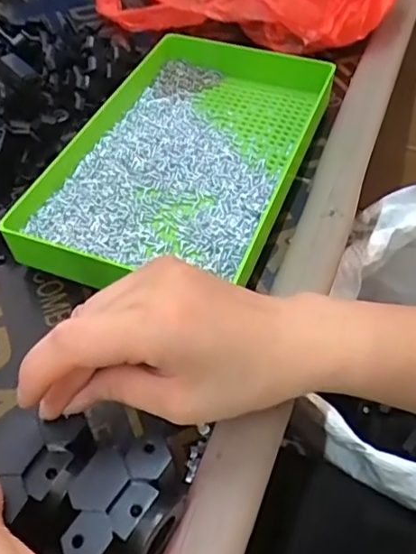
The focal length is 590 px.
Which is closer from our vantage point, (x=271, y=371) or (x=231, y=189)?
(x=271, y=371)

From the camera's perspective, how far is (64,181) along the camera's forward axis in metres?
0.39

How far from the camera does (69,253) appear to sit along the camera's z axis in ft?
1.10

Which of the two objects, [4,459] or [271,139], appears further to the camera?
[271,139]

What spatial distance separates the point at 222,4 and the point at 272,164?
7.41 inches

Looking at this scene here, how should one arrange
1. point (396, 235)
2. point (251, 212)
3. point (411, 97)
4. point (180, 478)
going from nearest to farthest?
1. point (180, 478)
2. point (251, 212)
3. point (396, 235)
4. point (411, 97)

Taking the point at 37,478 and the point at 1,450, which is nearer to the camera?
the point at 37,478

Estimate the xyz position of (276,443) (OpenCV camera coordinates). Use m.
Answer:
(0.032, 0.078, 0.283)

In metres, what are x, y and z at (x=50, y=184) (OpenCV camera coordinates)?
(-0.104, -0.061, 0.387)

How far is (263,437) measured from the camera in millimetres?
285

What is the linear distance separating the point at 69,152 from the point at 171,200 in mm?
80

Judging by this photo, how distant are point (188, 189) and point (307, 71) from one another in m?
0.15

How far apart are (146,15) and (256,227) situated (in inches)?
11.51

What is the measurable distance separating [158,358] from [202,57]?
328 mm

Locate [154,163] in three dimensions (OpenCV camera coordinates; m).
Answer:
(-0.037, -0.080, 0.409)

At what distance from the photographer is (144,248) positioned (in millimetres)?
367

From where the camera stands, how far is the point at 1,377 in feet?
1.09

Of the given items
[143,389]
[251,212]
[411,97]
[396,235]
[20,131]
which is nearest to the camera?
[143,389]

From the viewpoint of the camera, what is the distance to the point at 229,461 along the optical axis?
285mm

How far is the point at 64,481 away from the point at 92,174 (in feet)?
0.69

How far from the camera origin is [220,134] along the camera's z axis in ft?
1.42

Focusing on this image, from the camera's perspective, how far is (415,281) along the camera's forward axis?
0.79m

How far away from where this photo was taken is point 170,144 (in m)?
0.42
